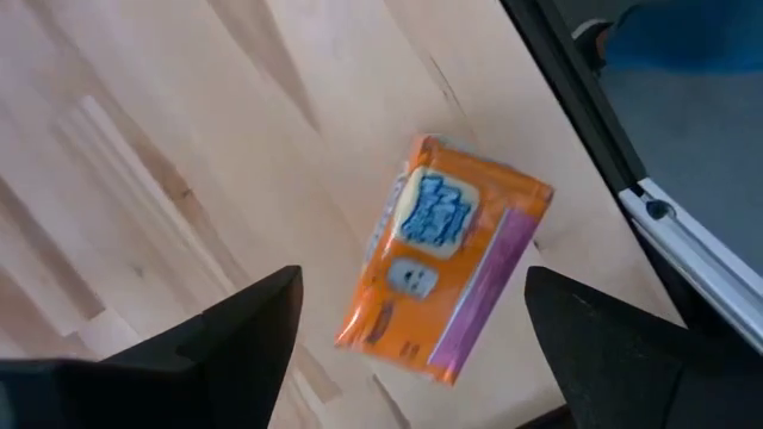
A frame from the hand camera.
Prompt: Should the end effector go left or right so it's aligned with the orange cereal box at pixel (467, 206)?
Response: Confirmed: right.

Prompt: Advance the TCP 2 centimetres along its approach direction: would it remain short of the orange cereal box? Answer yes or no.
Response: no

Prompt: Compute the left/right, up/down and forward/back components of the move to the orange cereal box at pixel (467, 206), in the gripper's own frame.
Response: It's 1.4 centimetres to the right, 2.1 centimetres up and 0.8 centimetres forward.

